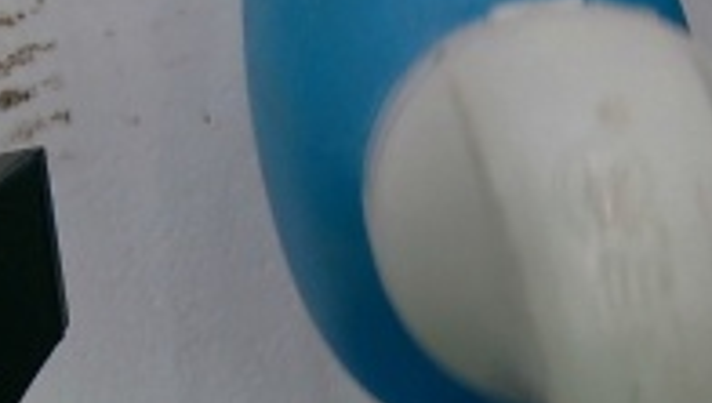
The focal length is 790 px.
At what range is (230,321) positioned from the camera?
25.7 centimetres

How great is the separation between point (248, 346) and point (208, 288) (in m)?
0.02

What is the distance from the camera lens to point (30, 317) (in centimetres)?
9.5

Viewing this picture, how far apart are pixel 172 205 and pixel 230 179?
2.0 centimetres

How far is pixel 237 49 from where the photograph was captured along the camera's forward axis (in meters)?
0.24

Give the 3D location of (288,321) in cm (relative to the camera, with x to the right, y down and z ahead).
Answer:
(-2.2, 3.8, 25.8)

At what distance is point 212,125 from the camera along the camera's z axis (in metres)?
0.25

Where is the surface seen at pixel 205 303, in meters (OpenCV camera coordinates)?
(-0.048, 0.032, 0.255)

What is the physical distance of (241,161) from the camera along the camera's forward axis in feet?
0.81

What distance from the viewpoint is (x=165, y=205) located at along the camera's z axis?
0.817ft

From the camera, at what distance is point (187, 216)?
250 mm

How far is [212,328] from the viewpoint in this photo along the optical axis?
0.842 feet

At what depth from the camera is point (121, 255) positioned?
0.25 metres

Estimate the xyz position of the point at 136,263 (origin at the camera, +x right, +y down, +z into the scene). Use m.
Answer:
(-0.069, 0.019, 0.251)
